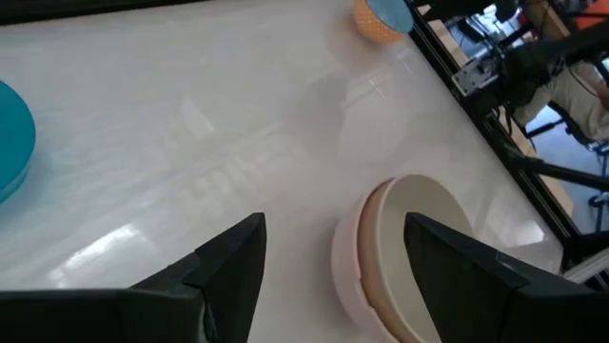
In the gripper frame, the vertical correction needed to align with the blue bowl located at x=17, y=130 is 0.3 in up.
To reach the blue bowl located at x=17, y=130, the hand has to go left.
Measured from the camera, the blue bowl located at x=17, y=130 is 9.2 in away.
